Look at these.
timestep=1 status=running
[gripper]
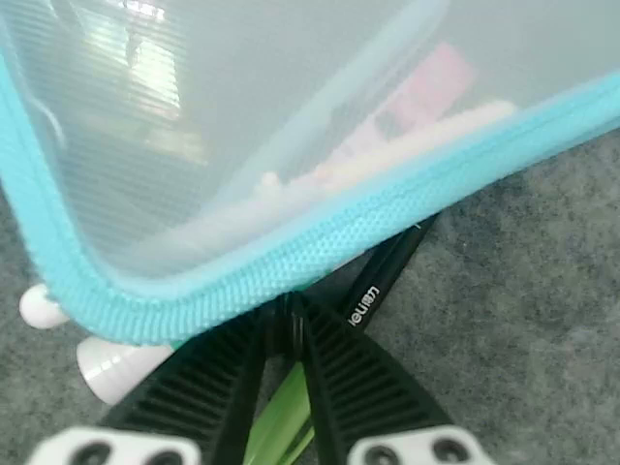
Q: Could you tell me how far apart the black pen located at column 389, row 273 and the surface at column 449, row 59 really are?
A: about 3.0 in
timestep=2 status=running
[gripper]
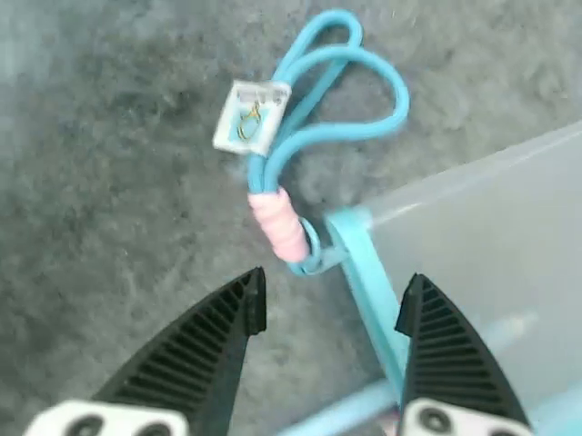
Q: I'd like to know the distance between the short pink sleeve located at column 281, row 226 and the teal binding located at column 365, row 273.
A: about 1.5 in
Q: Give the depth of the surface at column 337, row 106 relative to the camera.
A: about 7.2 in
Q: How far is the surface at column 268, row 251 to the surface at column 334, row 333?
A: about 1.9 in
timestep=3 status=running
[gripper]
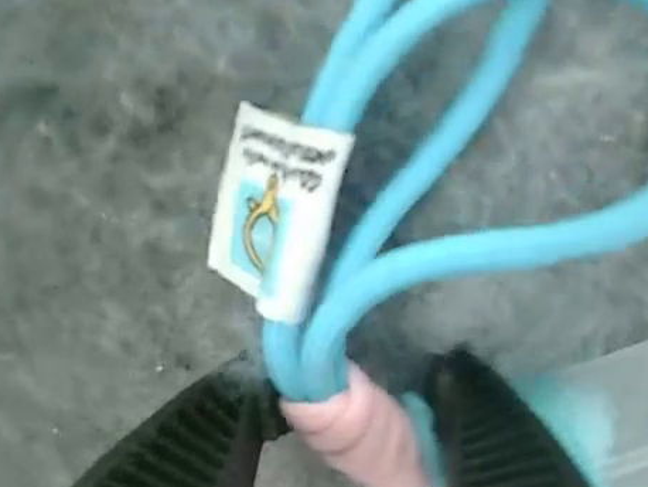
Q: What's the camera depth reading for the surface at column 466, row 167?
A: about 4.6 in
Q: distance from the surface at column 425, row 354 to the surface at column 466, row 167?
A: about 1.5 in
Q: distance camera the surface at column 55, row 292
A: about 4.8 in
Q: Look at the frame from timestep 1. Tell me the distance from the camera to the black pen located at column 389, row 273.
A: about 5.4 in
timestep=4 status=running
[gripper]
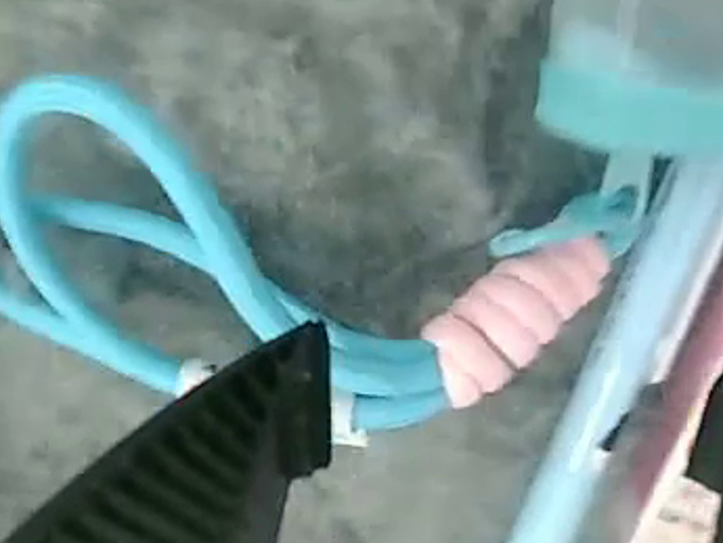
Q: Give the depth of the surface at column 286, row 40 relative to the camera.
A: about 6.2 in
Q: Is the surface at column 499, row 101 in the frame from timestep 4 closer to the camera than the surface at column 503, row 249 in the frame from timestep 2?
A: yes
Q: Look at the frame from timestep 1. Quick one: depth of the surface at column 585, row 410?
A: about 5.7 in
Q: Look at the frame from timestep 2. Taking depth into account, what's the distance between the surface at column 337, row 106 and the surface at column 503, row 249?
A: about 3.9 in
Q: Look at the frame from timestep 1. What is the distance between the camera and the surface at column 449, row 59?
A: about 5.9 in
